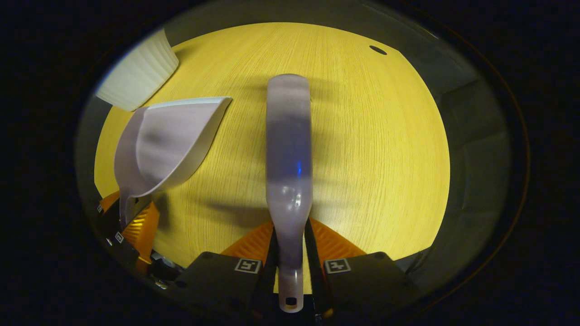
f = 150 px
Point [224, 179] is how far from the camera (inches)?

around 6 inches

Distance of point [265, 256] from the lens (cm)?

around 8 centimetres

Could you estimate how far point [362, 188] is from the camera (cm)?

around 14 centimetres

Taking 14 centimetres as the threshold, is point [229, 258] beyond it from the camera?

no

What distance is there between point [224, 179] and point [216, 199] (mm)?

around 29 millimetres

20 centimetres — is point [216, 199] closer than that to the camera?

yes

